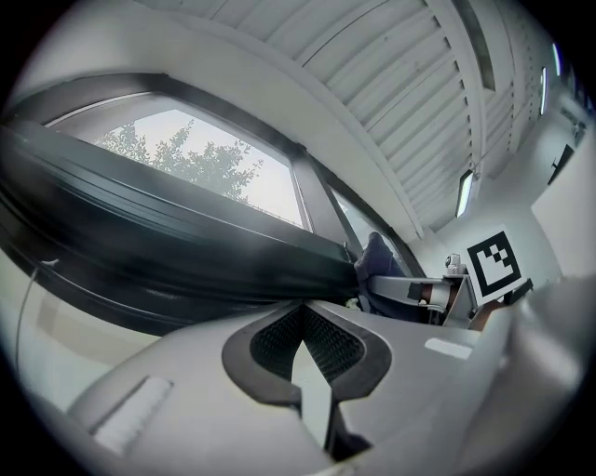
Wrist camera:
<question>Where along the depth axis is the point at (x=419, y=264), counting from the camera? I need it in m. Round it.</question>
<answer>approximately 2.0 m</answer>
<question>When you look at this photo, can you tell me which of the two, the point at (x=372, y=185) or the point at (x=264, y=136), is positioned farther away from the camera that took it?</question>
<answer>the point at (x=372, y=185)</answer>
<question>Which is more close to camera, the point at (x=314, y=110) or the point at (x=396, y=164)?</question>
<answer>the point at (x=314, y=110)</answer>
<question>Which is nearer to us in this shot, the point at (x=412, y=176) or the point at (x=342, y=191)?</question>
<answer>the point at (x=342, y=191)</answer>
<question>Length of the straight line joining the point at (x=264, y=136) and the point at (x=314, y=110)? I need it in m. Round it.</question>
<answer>approximately 0.3 m</answer>
